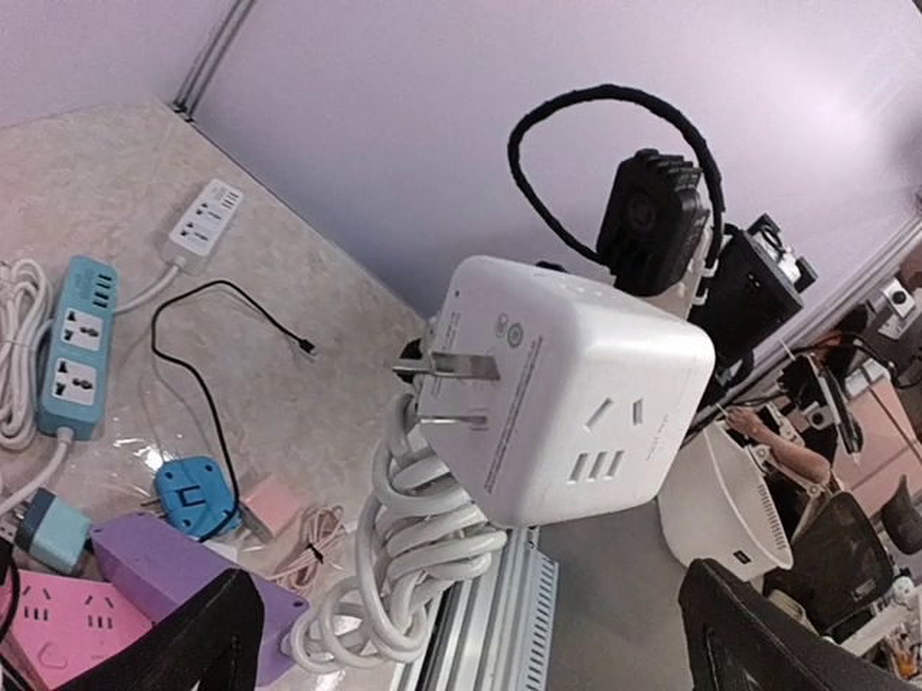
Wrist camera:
Q: Measuring the plug at pixel (x=52, y=533)'s sideways offset from the gripper along the camera's right-to-left axis, is it positive or negative?
A: Positive
Q: If this photo were printed on thin paper, held up to a light and viewed from the back, on which side would the plug at pixel (x=52, y=533) be: right or left?
A: Right
Q: Is a rightward sweep from the image centre the one that risks meeting the pink adapter at pixel (x=72, y=622)?
A: No
